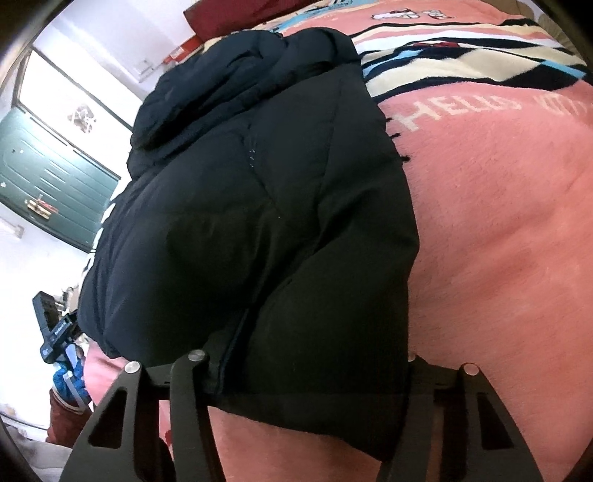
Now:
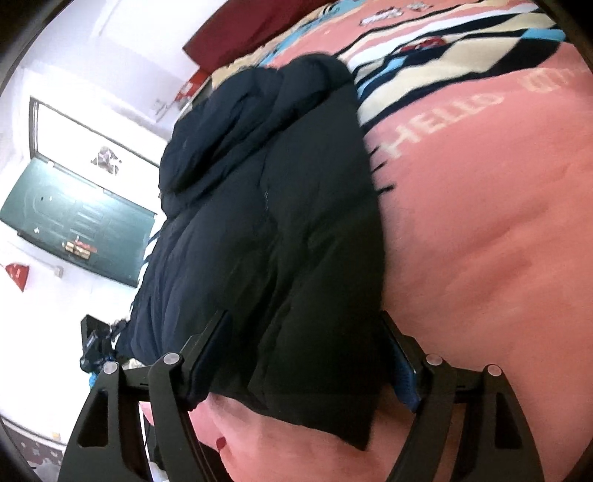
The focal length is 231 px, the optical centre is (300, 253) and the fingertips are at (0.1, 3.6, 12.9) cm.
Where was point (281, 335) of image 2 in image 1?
[282, 322]
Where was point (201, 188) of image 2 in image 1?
[173, 146]
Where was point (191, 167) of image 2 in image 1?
[169, 120]
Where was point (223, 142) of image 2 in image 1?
[210, 98]
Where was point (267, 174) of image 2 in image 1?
[254, 132]
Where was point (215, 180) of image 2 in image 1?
[191, 137]
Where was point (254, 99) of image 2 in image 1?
[252, 59]
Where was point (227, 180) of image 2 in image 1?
[205, 137]
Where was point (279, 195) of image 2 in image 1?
[269, 154]
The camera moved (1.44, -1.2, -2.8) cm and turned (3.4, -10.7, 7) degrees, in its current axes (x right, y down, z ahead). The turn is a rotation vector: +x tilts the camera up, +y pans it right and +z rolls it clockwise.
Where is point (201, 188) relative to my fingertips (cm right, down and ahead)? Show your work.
Same point in image 1: (173, 146)
Lens distortion: too large to triangulate
Depth ≈ 28.4 cm
Right of the camera ≈ -13.6 cm
Down from the camera ≈ -8.9 cm
Offset = (right, down, depth) − fingertips = (-13.6, -8.9, 28.4) − (0.1, 3.6, 12.9) = (-13.7, -12.5, 15.5) cm
Would closing now pinch that exact spot? no
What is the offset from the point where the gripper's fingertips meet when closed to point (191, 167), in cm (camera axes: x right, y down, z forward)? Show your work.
Same point in image 1: (169, 120)
Lens distortion: too large to triangulate
Depth ≈ 26.6 cm
Right of the camera ≈ -14.6 cm
Down from the camera ≈ -11.5 cm
Offset = (right, down, depth) − fingertips = (-14.6, -11.5, 26.6) − (0.1, 3.6, 12.9) = (-14.7, -15.1, 13.7) cm
Would closing now pinch that exact spot? no
